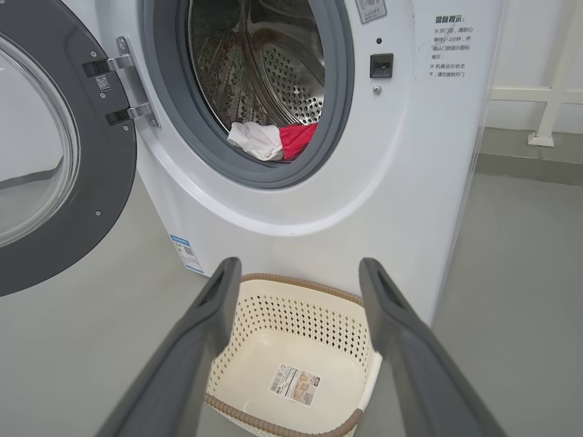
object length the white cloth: 10.2 cm
